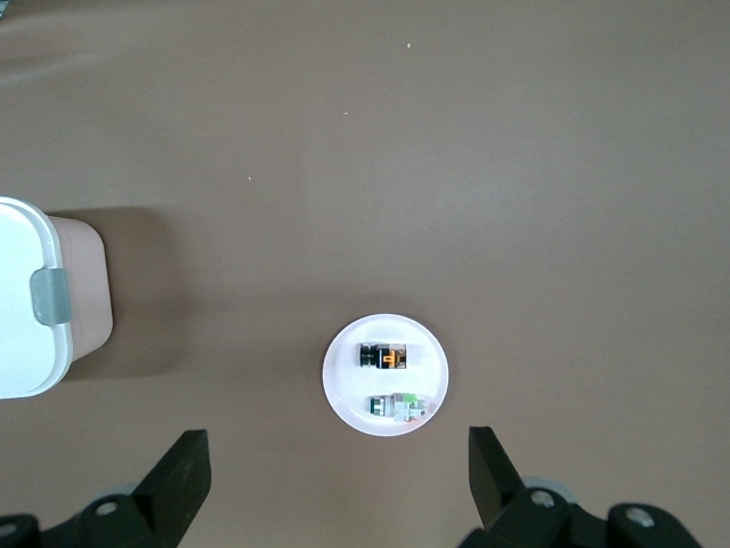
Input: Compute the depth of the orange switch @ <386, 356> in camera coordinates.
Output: around 63.1cm
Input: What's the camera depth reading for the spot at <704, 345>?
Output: around 64.4cm
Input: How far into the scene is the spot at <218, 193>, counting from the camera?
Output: around 64.5cm
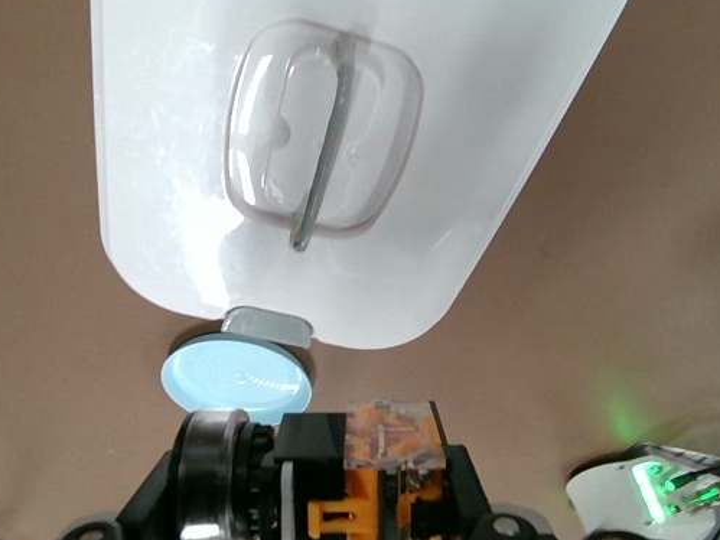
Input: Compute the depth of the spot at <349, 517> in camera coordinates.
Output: around 12.6cm
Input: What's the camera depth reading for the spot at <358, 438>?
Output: around 13.7cm
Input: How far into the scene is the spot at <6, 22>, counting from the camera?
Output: around 40.3cm
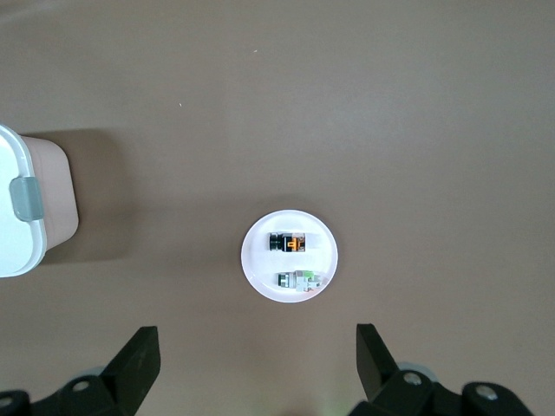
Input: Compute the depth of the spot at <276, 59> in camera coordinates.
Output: around 59.8cm
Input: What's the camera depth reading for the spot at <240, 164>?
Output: around 63.2cm
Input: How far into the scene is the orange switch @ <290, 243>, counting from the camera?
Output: around 62.5cm
